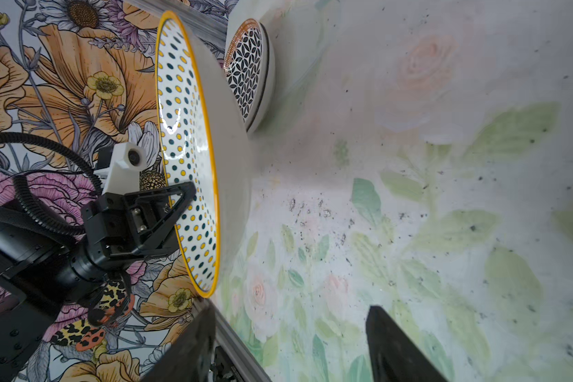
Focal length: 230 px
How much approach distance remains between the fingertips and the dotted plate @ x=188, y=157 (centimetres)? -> roughly 19.6 centimetres
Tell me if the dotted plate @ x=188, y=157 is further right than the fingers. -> no
